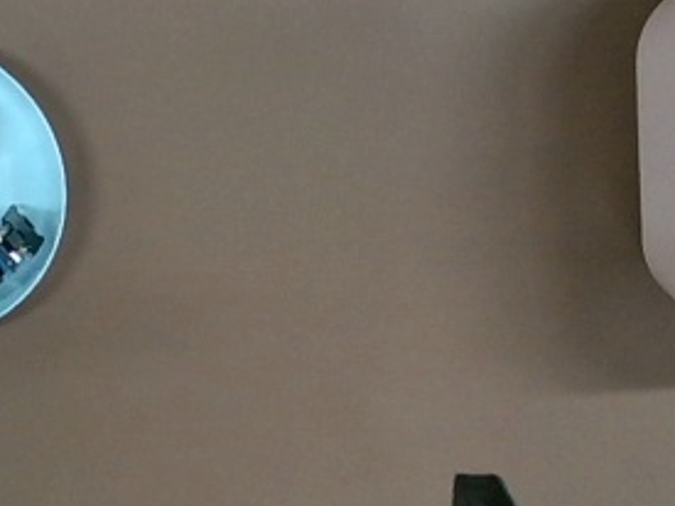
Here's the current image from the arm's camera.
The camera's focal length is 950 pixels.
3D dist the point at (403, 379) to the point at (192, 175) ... 7.3 inches.
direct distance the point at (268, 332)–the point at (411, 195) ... 4.8 inches.
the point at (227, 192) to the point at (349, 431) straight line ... 6.8 inches.
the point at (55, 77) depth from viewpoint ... 21.5 inches.
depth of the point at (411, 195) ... 23.0 inches.
